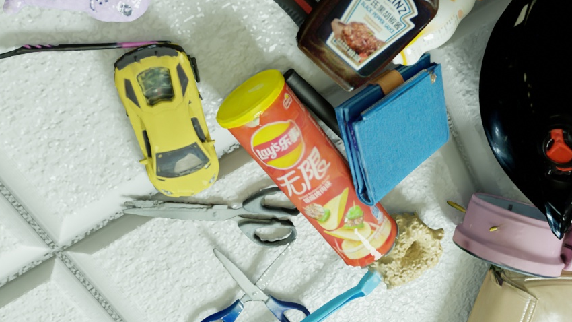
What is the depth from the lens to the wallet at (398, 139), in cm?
59.6
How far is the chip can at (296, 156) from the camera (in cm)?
59.7
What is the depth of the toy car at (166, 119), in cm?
55.5
